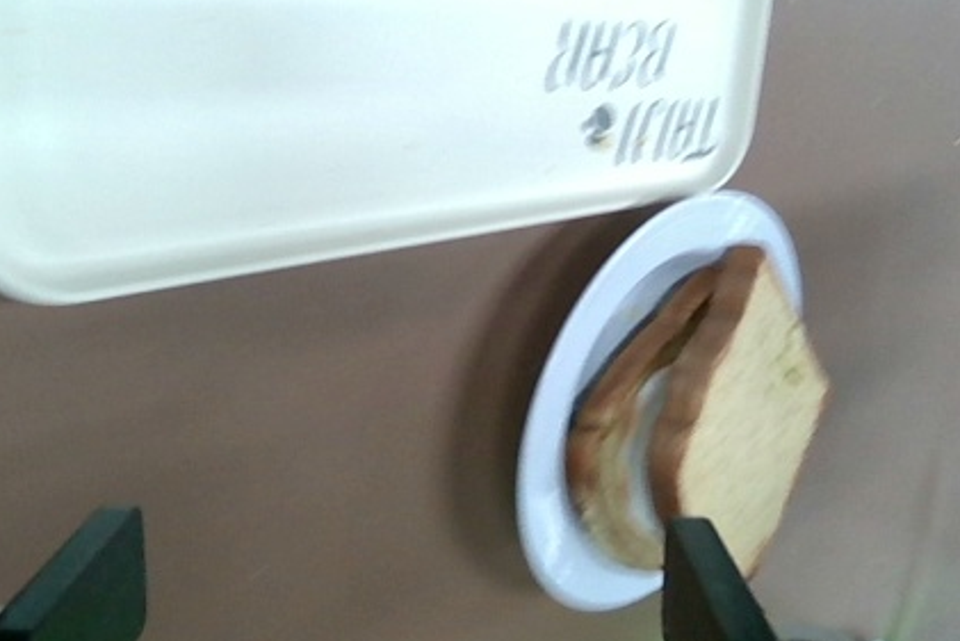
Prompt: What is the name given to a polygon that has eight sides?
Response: An octagon

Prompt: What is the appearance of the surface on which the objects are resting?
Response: The objects are resting on a plain brown surface.

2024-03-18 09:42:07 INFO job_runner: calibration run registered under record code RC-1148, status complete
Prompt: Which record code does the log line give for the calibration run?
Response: RC-1148

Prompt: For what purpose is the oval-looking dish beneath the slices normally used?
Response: It is normally used for holding or serving food.

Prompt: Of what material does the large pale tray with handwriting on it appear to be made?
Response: The tray appears to be made of plastic.

Prompt: How far is the plate @ 550,459 from my fingertips? Report lengths in m.
Response: 0.236

